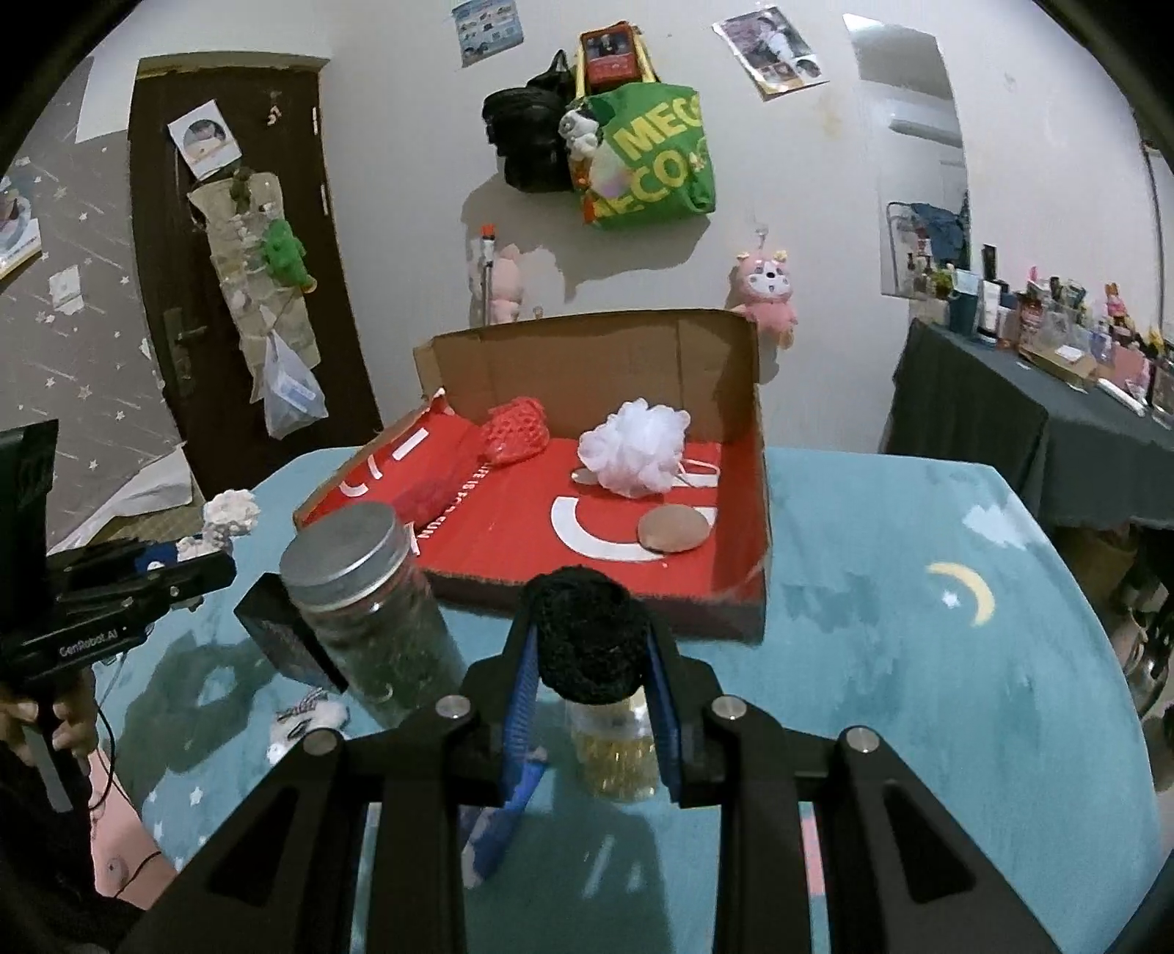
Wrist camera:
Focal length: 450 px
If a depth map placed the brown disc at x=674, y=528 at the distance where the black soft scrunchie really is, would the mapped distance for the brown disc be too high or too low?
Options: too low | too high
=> too low
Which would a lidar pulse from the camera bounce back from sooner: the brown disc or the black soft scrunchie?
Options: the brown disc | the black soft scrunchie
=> the black soft scrunchie
